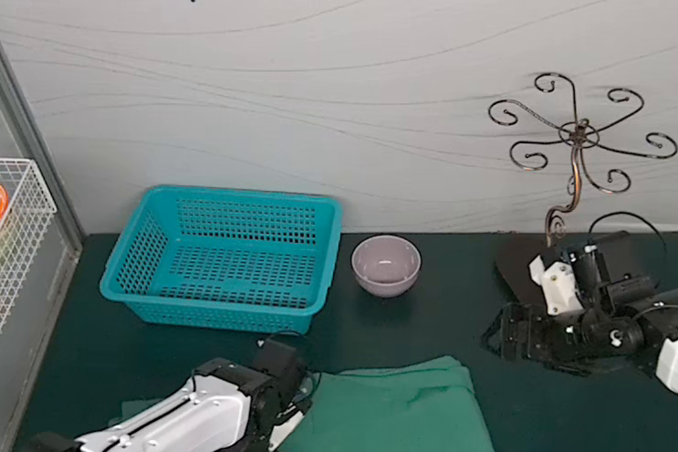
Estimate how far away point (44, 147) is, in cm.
109.1
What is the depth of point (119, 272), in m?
1.06
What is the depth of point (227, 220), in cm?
119.3
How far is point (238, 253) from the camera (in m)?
1.21
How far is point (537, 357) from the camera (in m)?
0.75
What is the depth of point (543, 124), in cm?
93.7
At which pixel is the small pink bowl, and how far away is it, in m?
(385, 265), 1.145 m
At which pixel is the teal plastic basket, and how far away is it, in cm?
(274, 251), 120.1 cm
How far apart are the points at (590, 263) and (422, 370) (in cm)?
39.7
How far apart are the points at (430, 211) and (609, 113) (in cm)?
36.5
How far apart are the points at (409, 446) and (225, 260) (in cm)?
49.3
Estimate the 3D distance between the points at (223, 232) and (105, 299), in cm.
26.1
